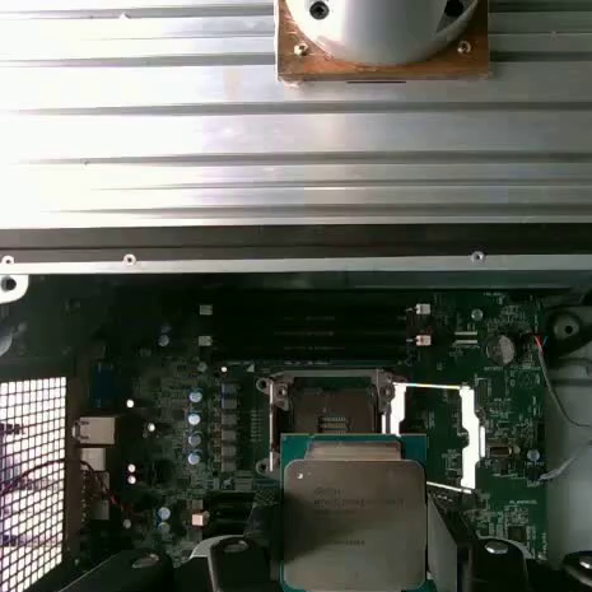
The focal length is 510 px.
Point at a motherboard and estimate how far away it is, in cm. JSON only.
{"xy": [210, 376], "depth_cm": 34.4}
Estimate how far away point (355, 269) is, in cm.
19.8
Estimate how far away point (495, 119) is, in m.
0.376
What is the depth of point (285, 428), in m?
0.337
